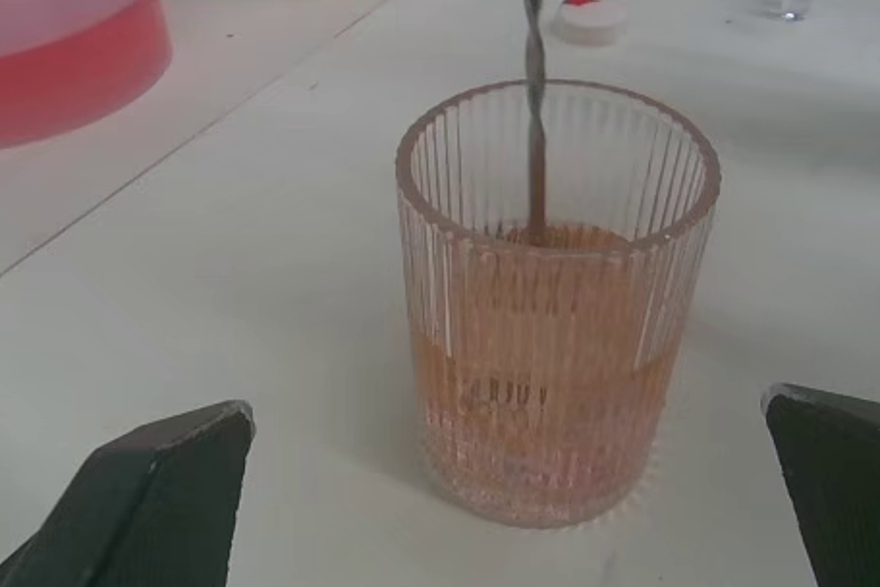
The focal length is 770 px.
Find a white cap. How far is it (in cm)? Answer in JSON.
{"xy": [589, 20], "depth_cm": 40.3}
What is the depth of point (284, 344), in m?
0.261
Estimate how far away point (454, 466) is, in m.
0.207
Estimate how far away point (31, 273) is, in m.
0.300
